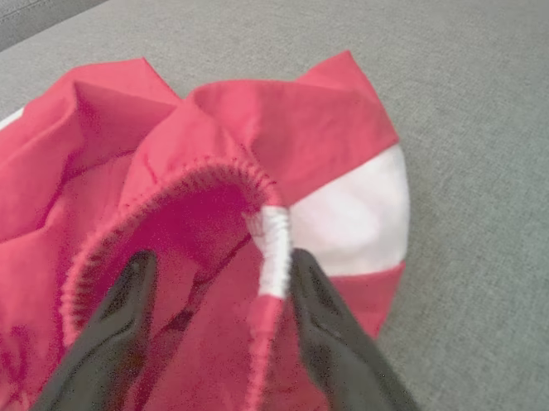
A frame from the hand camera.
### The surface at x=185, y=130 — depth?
0.118 metres.

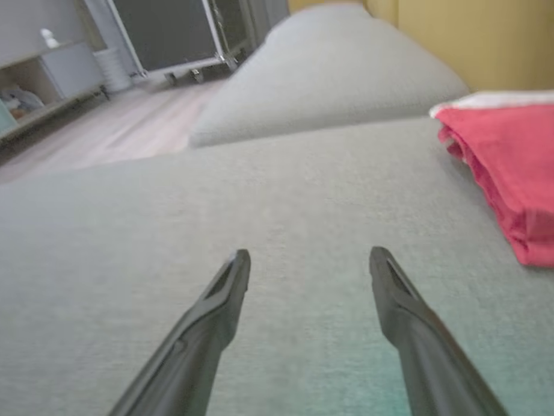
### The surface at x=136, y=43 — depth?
2.495 metres.

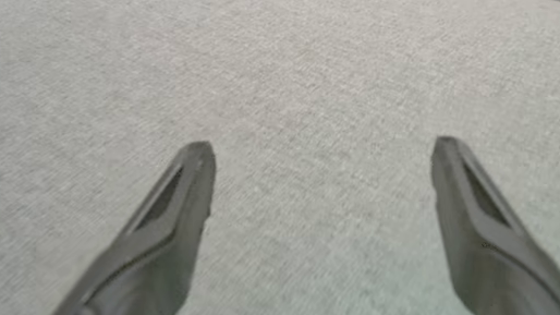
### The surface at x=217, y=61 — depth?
0.251 metres.

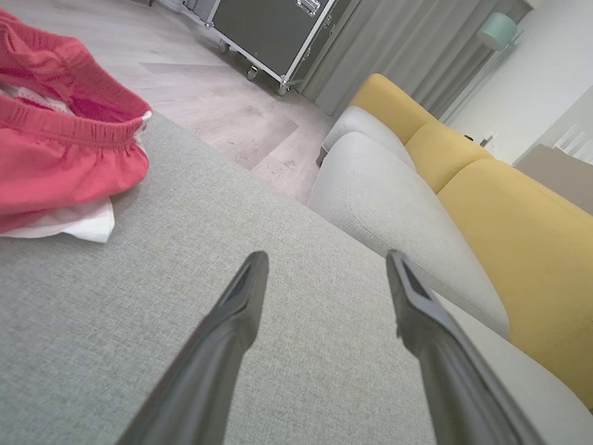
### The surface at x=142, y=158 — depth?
0.257 metres.

